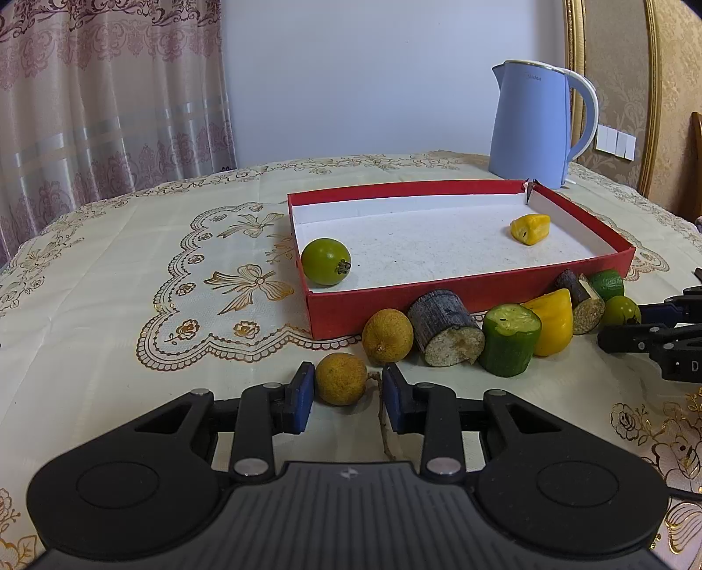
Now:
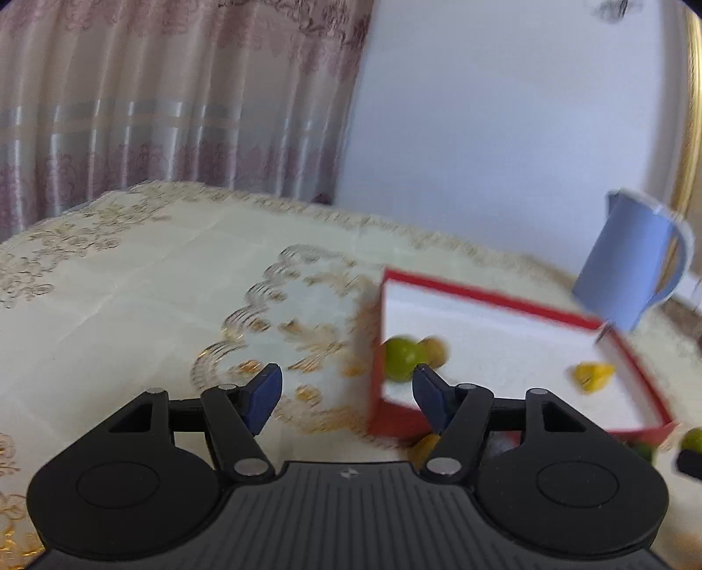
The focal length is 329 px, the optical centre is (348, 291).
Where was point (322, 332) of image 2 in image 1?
[245, 272]
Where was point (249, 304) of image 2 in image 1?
[172, 275]
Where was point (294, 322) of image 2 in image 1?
[216, 274]
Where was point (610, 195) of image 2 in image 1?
[495, 68]
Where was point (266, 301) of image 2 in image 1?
[186, 267]
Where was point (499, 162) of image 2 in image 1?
[383, 77]
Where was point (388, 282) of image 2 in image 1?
[294, 206]
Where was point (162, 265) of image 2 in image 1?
[86, 279]
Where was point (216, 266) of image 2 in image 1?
[134, 258]
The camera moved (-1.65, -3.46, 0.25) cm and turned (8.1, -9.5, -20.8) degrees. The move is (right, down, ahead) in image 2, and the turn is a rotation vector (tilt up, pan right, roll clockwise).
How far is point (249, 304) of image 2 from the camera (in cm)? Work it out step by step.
Match in image 1: (172, 275)
Lens distortion: too large to triangulate
Depth by eye: about 29.2 cm
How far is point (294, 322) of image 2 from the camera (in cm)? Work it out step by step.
Match in image 1: (216, 274)
Lens distortion: too large to triangulate
Depth by eye: about 28.3 cm
